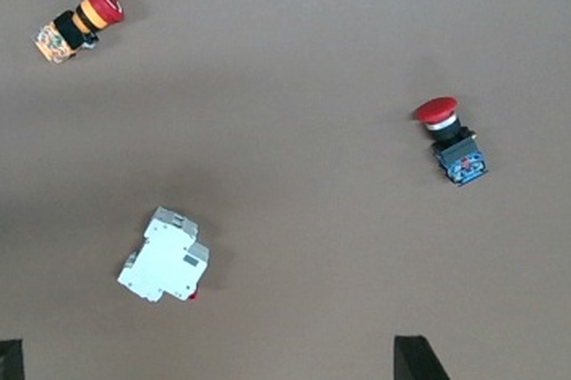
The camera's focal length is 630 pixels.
How far does the white breaker sit to either side of the jaws? I need it in cm. A rough figure will do. -> Maybe 6 cm left.
Quick check: fingertips to the white breaker, along the approach axis, how far? I need it in cm. A rough figure will do. -> Close to 41 cm.
